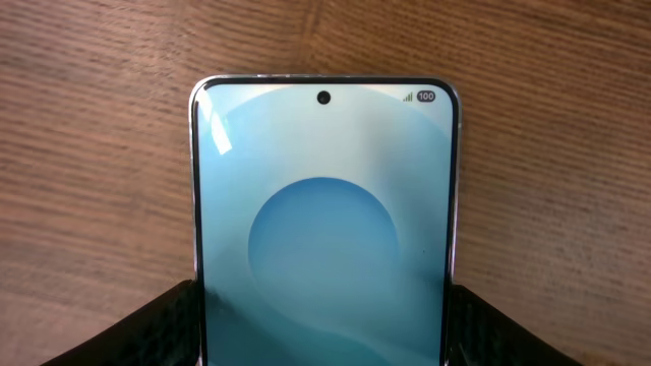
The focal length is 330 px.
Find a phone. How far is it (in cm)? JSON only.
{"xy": [323, 151], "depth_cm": 8.6}
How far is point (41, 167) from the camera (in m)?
0.102
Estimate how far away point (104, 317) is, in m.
0.107
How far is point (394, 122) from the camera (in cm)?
8.6
